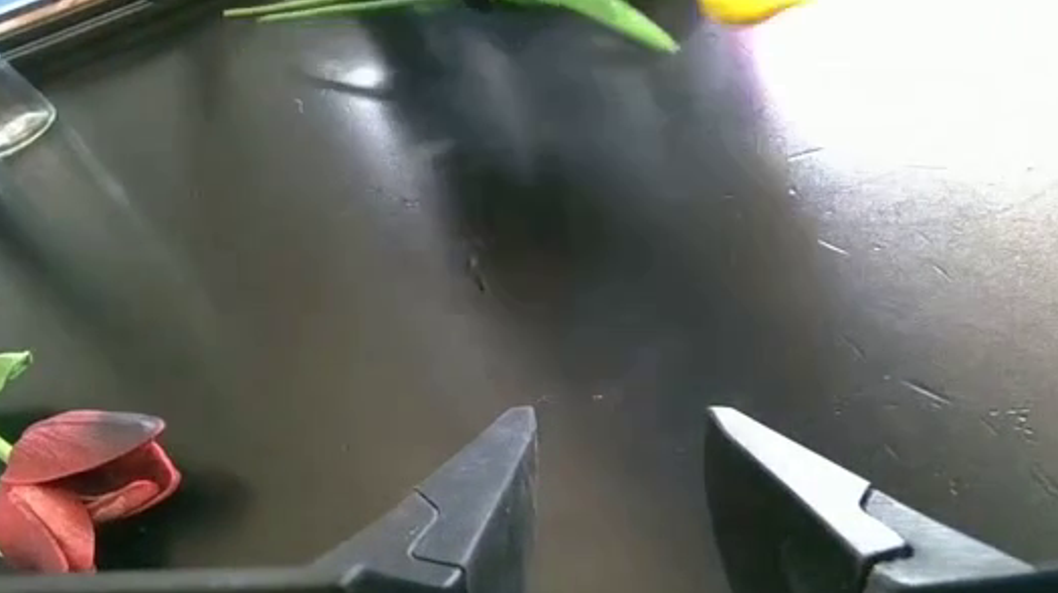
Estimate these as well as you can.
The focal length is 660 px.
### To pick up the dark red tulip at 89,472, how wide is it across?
I'd put it at 3.5 cm.

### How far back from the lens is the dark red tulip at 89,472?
About 18.5 cm.

